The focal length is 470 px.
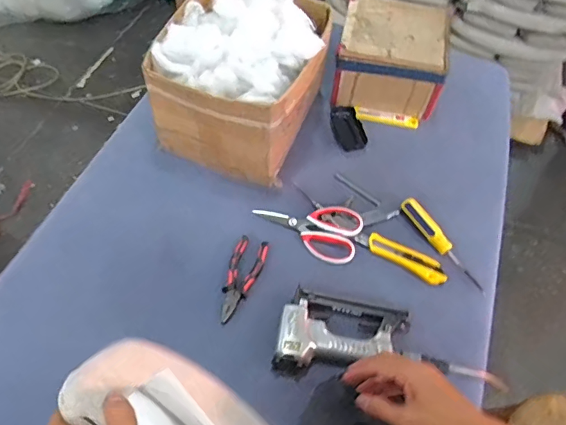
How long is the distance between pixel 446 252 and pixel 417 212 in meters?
0.09

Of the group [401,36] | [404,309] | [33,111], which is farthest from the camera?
[33,111]

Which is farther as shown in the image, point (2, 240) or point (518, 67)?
point (518, 67)

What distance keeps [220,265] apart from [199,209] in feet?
0.37

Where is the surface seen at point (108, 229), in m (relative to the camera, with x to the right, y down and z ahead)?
(-0.300, 0.030, 0.797)

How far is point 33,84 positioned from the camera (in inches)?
82.56

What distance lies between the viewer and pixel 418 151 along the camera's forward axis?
39.25 inches

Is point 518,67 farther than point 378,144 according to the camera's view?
Yes

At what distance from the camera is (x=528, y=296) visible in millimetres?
1611

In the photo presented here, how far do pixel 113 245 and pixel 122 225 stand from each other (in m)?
0.05

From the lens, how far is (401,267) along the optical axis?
799 millimetres

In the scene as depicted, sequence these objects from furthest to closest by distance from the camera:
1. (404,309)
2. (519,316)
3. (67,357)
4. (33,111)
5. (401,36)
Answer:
(33,111) → (519,316) → (401,36) → (404,309) → (67,357)

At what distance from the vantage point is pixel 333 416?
55.8 centimetres

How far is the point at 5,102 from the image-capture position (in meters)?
2.00

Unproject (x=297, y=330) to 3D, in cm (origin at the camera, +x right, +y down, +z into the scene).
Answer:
(2.1, 17.8, 70.0)

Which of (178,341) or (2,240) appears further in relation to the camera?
(2,240)

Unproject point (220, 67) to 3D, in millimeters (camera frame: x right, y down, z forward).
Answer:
(-101, -232, 758)

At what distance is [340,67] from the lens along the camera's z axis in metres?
0.95

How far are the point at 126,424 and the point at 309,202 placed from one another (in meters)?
0.58

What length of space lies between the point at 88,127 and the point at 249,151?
1.44m

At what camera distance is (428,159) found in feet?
3.26

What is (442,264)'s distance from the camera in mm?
798

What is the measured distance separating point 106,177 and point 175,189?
0.14 meters
